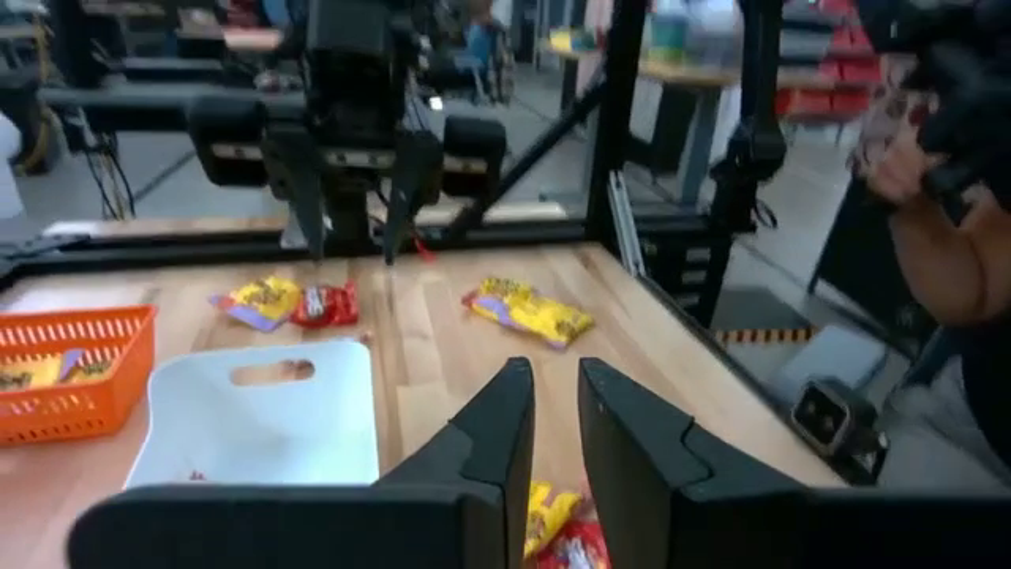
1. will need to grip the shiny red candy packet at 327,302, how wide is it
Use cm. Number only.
6.0
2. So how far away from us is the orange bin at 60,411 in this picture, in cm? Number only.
36.0
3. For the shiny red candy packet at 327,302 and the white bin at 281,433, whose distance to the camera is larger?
shiny red candy packet
